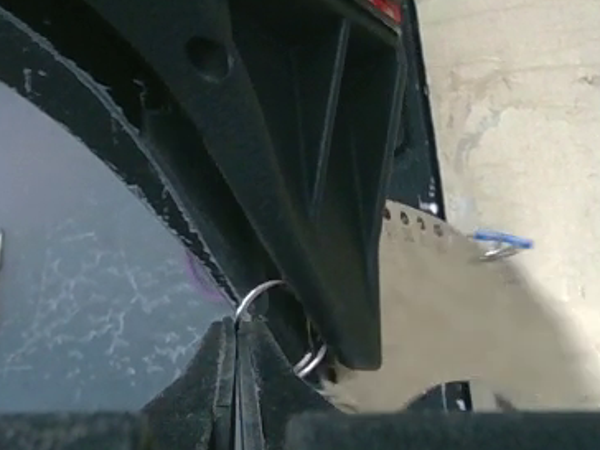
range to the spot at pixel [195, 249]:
161 millimetres
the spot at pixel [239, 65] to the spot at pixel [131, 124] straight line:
29 millimetres
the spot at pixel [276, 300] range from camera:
164 millimetres
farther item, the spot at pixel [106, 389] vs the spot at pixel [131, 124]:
the spot at pixel [106, 389]
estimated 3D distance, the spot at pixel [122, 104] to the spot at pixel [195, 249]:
37 millimetres
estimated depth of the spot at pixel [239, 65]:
132 millimetres
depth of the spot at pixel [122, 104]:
144 millimetres
